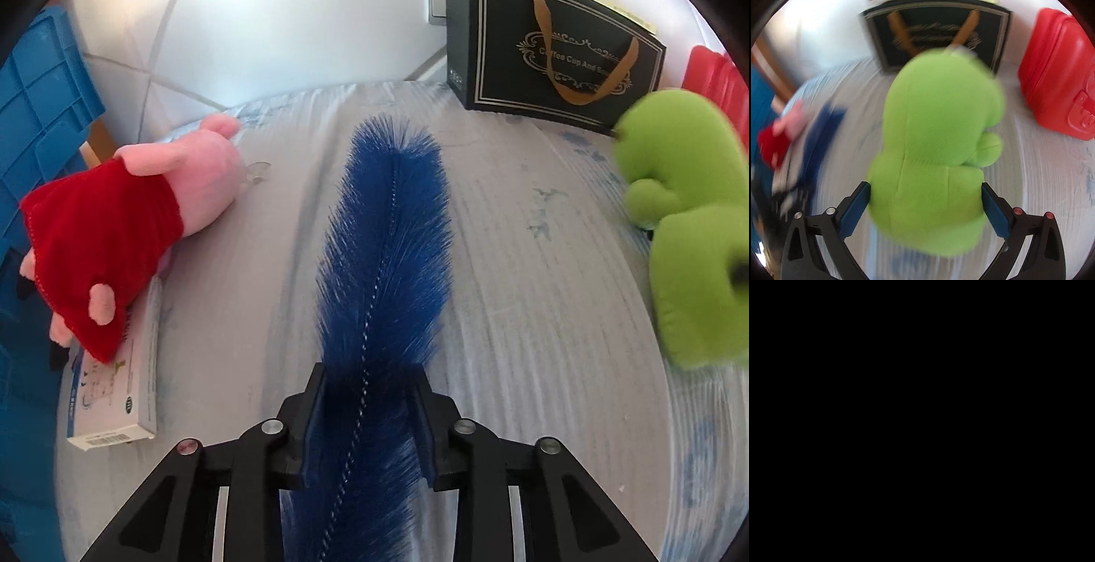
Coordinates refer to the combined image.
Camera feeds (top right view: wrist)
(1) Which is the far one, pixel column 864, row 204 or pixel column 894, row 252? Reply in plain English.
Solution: The farther one is pixel column 894, row 252.
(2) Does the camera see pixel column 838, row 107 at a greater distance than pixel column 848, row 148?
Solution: yes
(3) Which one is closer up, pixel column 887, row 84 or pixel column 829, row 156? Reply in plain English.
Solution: It's pixel column 829, row 156.
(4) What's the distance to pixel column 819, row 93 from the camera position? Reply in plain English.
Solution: It's 318 mm away.
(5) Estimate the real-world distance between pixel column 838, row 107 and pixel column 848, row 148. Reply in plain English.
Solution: roughly 138 mm
